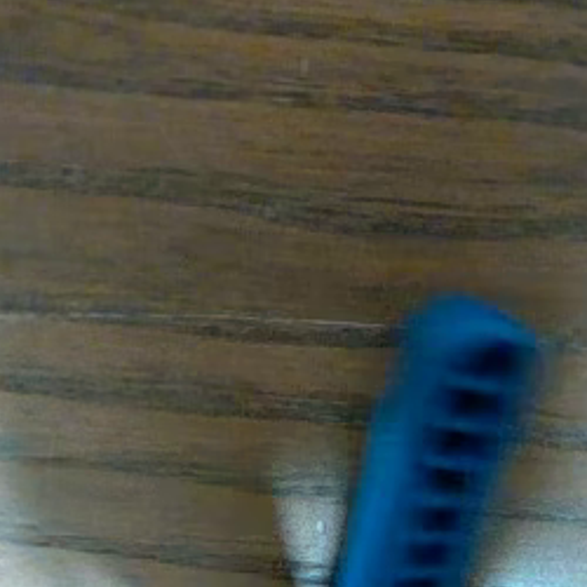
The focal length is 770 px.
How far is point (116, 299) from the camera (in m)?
0.08
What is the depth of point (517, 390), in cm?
8.2
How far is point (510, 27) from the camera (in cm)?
7.0
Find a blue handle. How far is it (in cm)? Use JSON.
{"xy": [459, 390], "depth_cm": 8.0}
